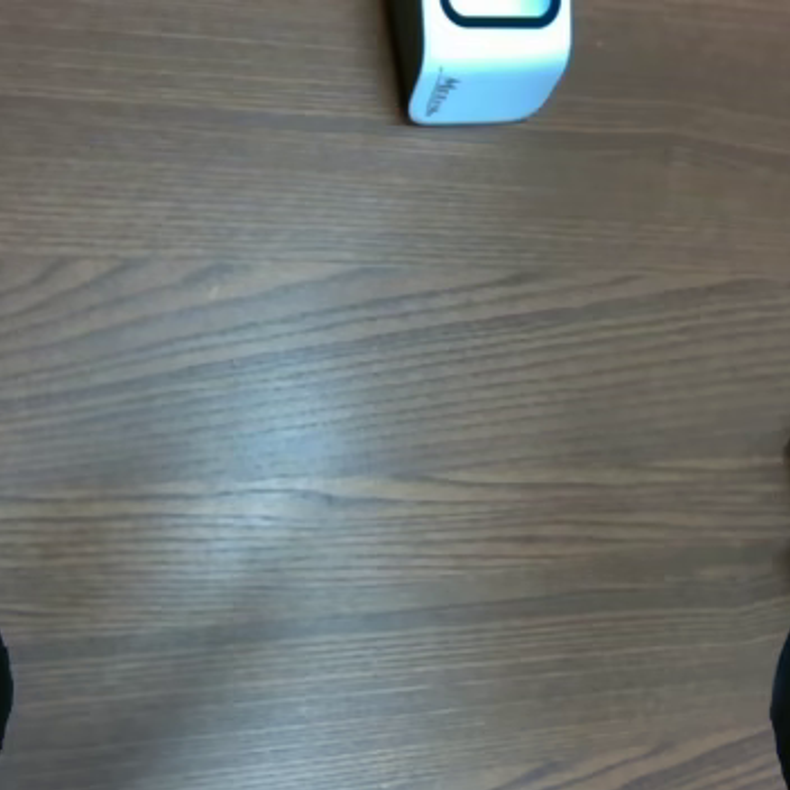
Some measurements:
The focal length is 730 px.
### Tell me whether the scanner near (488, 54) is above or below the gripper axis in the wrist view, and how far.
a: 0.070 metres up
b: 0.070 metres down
a

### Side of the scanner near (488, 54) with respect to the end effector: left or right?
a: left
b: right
b

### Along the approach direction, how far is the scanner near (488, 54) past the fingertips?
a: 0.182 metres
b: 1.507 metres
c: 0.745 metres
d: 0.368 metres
d

